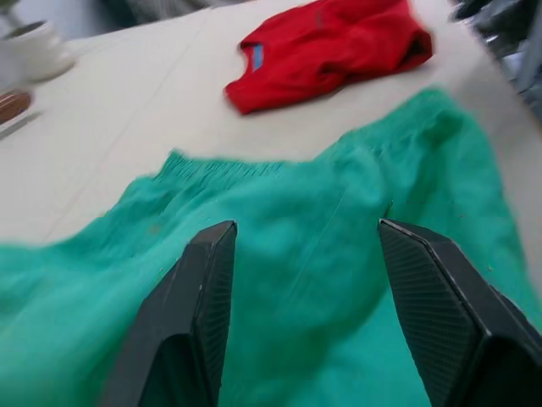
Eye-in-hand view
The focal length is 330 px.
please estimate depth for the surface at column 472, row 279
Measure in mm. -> Approx. 65 millimetres.
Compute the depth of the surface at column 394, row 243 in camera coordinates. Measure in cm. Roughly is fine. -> Approx. 9 centimetres.
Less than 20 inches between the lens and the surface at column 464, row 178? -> Yep.
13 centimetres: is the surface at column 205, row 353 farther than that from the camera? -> Nope.
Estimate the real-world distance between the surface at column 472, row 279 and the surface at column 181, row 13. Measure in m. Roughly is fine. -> Approx. 1.06 metres.
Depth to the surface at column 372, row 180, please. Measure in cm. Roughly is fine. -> Approx. 16 centimetres.
